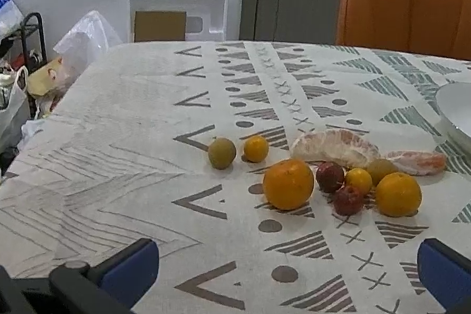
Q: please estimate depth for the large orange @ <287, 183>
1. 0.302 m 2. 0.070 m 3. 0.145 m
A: 1.
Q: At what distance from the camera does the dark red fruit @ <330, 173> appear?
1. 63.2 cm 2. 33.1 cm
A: 2.
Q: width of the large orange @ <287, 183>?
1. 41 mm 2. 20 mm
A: 1.
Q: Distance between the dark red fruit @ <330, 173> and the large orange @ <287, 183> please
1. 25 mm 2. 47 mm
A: 2.
